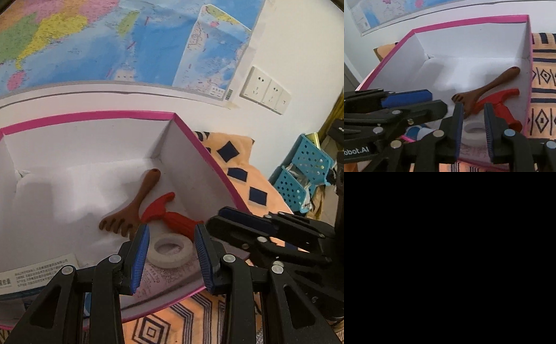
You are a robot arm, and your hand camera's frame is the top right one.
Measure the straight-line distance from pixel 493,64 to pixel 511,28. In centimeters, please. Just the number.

9.3

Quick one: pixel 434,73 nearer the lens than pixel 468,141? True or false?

False.

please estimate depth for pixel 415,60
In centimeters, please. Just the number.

37.5

